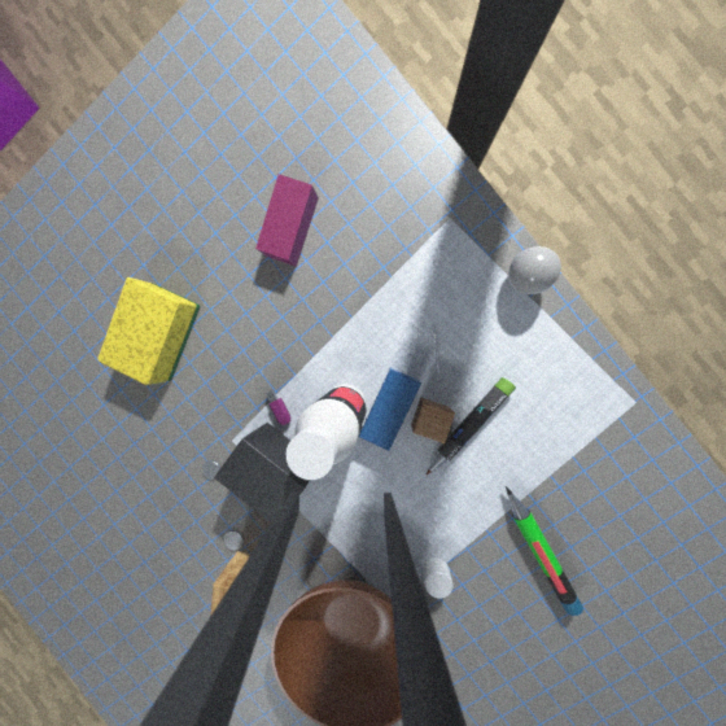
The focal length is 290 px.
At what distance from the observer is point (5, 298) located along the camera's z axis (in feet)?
1.160

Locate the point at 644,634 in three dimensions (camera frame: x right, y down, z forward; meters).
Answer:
(0.298, 0.287, 0.310)

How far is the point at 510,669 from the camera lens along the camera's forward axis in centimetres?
32.7

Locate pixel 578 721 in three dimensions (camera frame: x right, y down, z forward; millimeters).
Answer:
(238, 395, 323)

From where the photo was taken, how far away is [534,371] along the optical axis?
30.3cm

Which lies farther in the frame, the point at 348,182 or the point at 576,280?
the point at 576,280

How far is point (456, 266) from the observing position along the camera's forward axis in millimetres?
303

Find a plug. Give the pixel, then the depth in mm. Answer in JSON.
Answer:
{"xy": [279, 407], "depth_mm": 319}

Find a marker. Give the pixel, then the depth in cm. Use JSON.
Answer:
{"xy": [472, 423], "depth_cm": 29.5}

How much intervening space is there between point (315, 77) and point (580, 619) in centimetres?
63.7

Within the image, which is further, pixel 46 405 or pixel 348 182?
pixel 46 405

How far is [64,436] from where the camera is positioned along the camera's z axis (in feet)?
1.177

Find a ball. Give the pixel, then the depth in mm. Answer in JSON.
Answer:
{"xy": [534, 270], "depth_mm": 258}

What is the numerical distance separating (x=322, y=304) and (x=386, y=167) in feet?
0.507

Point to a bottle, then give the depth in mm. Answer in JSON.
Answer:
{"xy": [329, 419], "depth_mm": 205}

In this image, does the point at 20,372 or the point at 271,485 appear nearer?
the point at 271,485

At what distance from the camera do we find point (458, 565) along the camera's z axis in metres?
0.324

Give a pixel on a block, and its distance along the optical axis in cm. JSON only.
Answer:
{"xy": [389, 409], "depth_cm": 29.5}

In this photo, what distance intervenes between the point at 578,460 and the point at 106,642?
0.609 metres

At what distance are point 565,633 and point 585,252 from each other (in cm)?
93.7

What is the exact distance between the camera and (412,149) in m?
0.300

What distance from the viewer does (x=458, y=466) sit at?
1.038 ft
